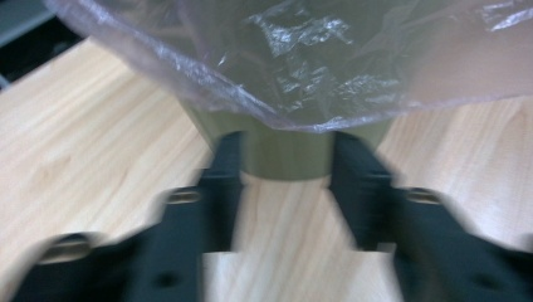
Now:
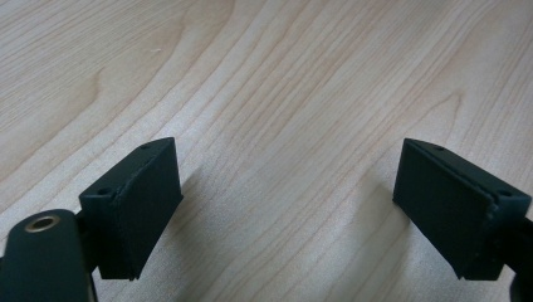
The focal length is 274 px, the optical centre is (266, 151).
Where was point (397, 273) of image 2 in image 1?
out of view
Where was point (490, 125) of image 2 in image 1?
out of view
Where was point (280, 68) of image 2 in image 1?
[305, 279]
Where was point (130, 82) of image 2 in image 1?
out of view
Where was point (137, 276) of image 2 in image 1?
on the gripper
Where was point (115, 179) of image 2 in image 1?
on the gripper
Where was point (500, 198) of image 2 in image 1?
on the gripper
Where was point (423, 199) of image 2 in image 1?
on the gripper
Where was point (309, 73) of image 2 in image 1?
[330, 281]
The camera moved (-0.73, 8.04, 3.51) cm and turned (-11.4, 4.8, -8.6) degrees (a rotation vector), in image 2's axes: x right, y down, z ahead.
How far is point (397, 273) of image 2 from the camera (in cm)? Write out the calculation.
Same point in image 1: out of view, so can't triangulate
Depth: about 9.1 cm
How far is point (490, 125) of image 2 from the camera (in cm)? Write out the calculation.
Same point in image 1: out of view, so can't triangulate
Depth: about 11.6 cm
